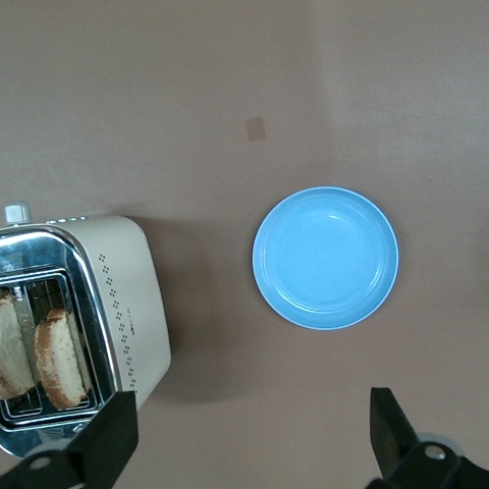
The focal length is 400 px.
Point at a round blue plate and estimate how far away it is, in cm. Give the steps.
Location: (324, 247)
Edges: (253, 258), (397, 258)
Size in pixels = 397 − 253 = 144 px
Actual size ≈ 19.9 cm
Depth = focal length × actual size ÷ size in pixels = 400 × 19.9 ÷ 144 = 55.3 cm
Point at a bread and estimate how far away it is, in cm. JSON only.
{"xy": [3, 369], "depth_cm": 37.2}
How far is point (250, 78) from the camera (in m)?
0.534
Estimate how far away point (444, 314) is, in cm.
57.1
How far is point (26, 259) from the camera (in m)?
0.390
